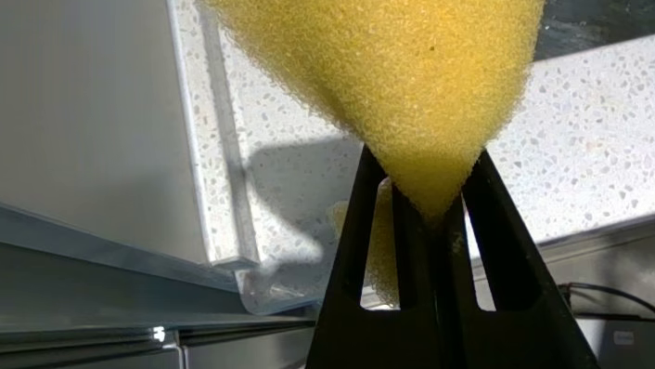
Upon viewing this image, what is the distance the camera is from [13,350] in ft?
0.631

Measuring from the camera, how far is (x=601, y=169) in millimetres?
297

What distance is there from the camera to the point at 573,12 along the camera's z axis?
57.2cm

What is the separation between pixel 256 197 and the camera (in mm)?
320

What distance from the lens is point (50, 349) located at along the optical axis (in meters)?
0.213

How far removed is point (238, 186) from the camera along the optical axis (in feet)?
1.036

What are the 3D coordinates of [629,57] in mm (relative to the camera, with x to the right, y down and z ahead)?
(167, -70, 316)

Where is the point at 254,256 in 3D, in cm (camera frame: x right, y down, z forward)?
(-3.6, 3.6, 30.7)

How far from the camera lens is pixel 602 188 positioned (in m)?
0.295

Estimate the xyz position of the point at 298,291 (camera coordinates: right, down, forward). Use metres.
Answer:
(-0.014, 0.053, 0.305)

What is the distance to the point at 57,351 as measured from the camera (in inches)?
8.57

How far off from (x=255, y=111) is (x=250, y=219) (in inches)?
2.44

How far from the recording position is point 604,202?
0.962ft
